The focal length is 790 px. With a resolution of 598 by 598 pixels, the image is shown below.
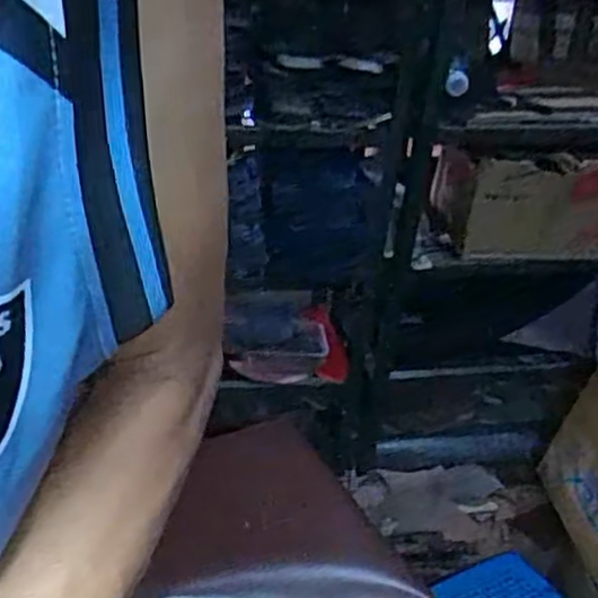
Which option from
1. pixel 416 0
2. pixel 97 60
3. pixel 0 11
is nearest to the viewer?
pixel 0 11

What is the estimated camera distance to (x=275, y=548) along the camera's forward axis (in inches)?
40.42

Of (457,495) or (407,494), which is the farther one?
(457,495)

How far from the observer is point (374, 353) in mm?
1580

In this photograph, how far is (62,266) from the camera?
0.218m

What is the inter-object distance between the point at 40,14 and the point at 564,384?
1.542 meters

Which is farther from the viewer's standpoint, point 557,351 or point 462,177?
point 557,351

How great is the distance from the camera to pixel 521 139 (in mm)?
1436

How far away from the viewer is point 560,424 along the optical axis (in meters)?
1.556

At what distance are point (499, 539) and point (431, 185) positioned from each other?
0.740 metres

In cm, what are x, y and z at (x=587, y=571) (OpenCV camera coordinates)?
(51.6, 48.9, 136.7)

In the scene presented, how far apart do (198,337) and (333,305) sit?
127.2 cm

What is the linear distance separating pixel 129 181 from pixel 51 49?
3.9 cm

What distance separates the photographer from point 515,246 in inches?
56.35

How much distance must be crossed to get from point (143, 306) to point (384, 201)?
113.3cm

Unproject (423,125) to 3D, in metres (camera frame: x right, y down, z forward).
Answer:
(0.192, -0.259, 1.297)

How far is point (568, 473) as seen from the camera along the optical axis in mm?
1453

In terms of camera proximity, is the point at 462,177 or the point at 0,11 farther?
the point at 462,177

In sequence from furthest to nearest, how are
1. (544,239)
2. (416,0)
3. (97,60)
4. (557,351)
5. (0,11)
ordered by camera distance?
1. (557,351)
2. (544,239)
3. (416,0)
4. (97,60)
5. (0,11)

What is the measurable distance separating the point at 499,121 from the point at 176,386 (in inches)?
46.55

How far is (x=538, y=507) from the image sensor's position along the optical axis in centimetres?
159.9

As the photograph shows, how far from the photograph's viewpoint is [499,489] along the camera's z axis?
168.5 cm

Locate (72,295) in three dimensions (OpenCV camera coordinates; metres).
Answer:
(-0.064, 0.000, 0.224)
